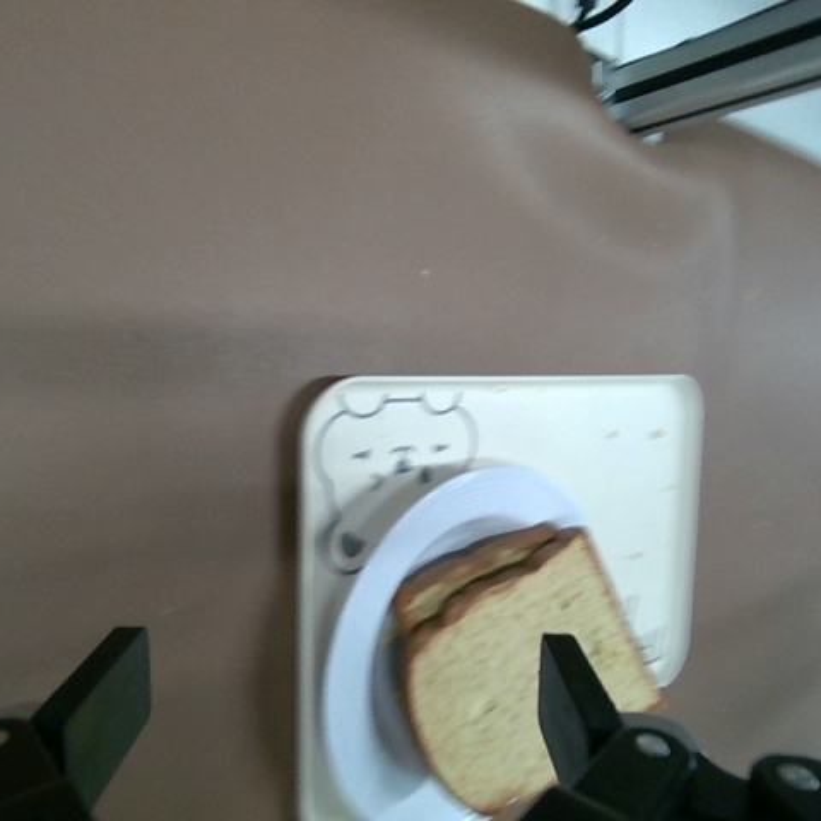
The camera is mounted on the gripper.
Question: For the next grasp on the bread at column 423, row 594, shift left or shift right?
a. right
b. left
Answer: a. right

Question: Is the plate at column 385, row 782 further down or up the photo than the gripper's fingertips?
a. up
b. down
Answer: b. down

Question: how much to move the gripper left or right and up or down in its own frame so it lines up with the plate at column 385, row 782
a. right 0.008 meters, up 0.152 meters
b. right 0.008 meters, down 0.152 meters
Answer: b. right 0.008 meters, down 0.152 meters

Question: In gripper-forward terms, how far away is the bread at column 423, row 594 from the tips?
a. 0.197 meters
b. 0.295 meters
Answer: a. 0.197 meters

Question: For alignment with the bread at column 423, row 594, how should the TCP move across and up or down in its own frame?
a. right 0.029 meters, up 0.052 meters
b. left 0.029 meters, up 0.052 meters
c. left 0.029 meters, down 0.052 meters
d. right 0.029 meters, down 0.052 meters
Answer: d. right 0.029 meters, down 0.052 meters

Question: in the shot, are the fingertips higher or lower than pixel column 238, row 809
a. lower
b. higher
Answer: b. higher

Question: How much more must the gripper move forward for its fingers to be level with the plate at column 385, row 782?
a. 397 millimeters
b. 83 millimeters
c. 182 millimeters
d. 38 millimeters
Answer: c. 182 millimeters

